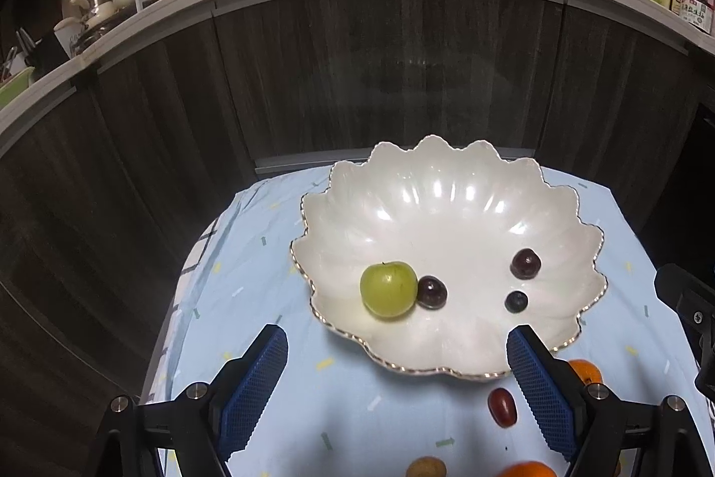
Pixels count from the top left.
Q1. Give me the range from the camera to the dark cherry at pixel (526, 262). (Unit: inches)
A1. 10.9 in

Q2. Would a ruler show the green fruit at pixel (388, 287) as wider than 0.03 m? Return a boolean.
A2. true

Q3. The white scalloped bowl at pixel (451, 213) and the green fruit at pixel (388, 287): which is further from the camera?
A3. the white scalloped bowl

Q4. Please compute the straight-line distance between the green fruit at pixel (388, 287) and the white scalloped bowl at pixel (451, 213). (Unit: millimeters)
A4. 150 mm

